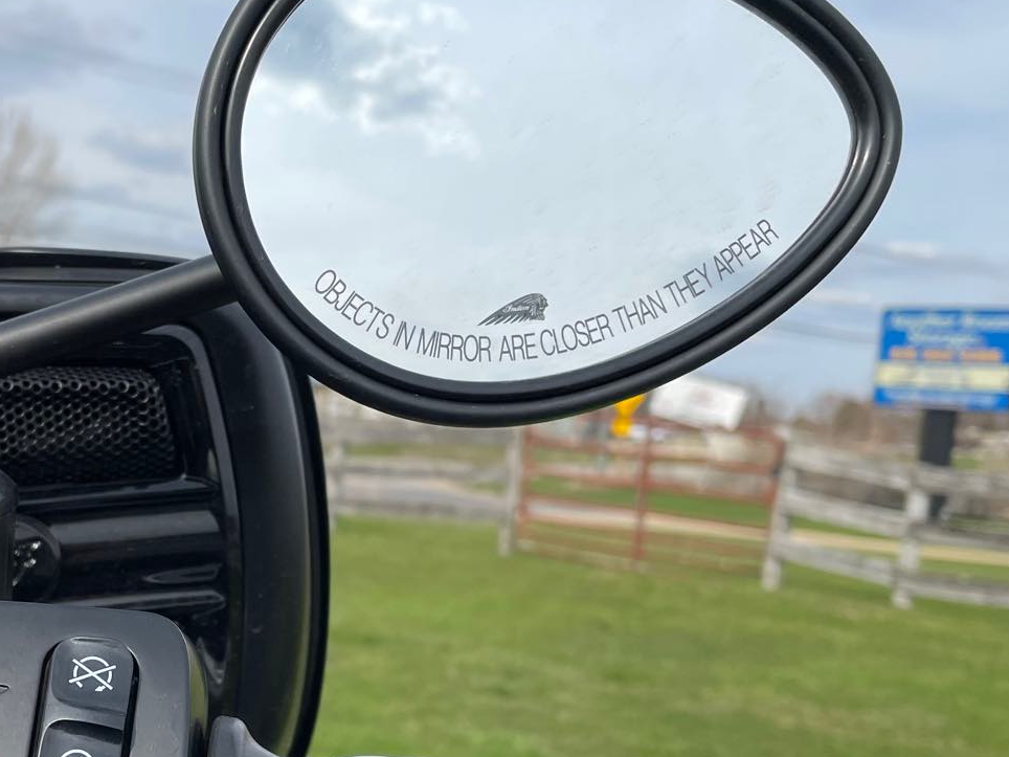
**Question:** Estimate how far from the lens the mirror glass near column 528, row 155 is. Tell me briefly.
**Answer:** Its depth is about 33.0 cm.

